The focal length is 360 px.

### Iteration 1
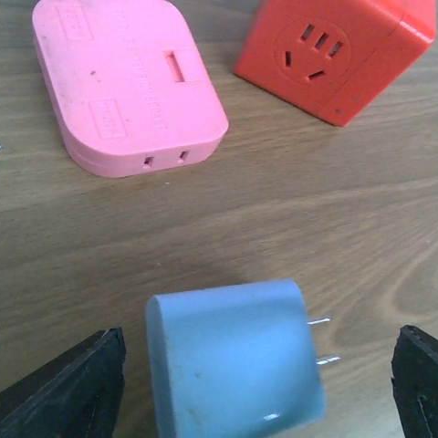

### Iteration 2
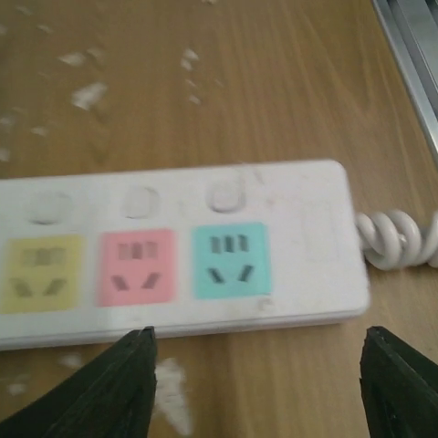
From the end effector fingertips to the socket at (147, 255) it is 83 millimetres.

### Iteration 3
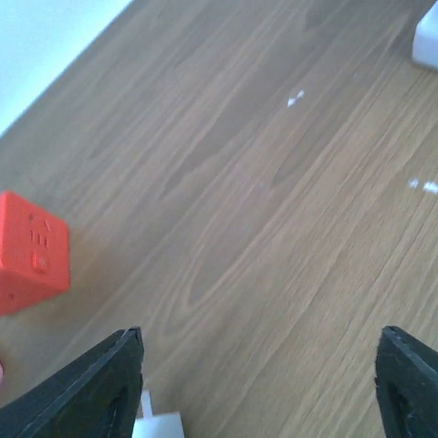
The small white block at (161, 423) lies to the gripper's left.
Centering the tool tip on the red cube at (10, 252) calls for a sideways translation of 152 millimetres to the left.
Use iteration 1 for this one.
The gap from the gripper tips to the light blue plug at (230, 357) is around 8 millimetres.
